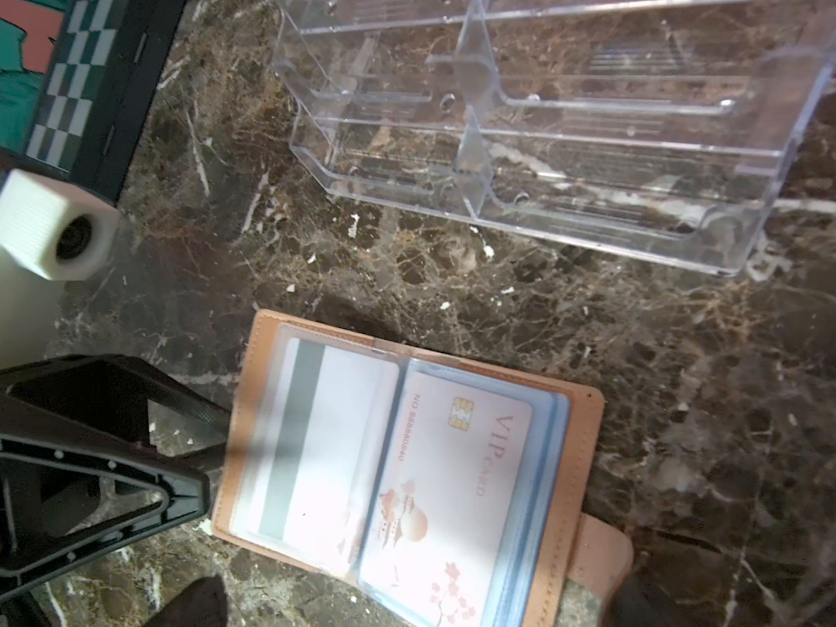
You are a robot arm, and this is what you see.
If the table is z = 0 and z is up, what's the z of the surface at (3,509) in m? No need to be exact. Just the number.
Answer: 0.10
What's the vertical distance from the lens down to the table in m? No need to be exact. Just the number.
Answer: 0.16
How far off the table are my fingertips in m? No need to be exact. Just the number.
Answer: 0.07
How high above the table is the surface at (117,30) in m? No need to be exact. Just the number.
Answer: 0.04
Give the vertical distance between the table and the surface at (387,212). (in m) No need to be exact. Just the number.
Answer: 0.00
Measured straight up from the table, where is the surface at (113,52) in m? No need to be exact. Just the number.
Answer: 0.04
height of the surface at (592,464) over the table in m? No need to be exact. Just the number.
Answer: 0.00
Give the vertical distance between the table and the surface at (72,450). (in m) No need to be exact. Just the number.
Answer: 0.10
